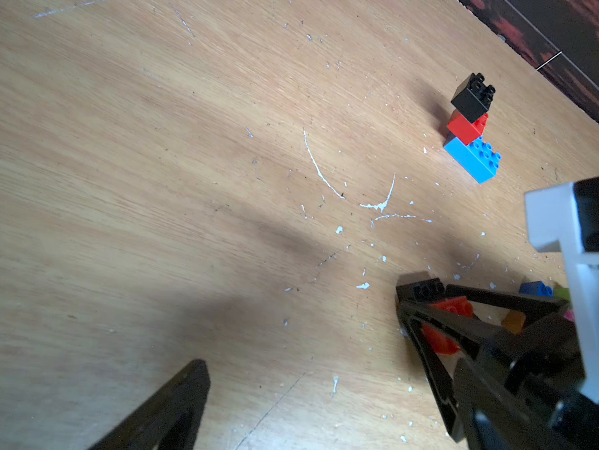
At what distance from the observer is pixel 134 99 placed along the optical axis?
0.18m

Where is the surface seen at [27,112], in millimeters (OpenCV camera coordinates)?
(-154, -60, 162)

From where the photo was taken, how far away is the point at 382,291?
197 mm

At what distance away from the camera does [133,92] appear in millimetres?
185

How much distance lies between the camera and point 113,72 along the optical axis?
18.5 cm

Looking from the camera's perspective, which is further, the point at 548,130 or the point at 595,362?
the point at 548,130

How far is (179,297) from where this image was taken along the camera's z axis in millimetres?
155

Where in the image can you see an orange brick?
(514, 321)

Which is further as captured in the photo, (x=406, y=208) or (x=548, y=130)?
(x=548, y=130)

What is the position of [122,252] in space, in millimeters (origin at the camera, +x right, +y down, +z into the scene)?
(-99, 15, 154)

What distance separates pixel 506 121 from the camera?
1.134 feet

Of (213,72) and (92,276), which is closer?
(92,276)

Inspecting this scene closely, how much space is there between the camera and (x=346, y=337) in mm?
177

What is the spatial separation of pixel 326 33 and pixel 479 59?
10.98 inches

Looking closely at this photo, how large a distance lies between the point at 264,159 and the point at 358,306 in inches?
5.05

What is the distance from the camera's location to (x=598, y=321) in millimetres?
84

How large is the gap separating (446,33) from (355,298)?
409 mm

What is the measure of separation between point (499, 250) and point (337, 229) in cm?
19.8
